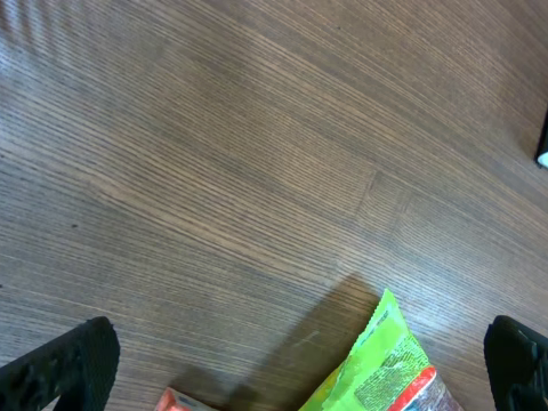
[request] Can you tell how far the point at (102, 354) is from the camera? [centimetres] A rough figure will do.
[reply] 9 cm.
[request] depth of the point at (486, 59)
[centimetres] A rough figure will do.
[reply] 30 cm.
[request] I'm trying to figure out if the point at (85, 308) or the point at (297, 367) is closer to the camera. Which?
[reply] The point at (85, 308).
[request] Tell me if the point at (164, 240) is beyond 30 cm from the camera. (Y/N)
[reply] N.
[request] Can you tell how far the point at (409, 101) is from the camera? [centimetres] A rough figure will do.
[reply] 28 cm.
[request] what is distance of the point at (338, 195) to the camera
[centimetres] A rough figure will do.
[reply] 26 cm.
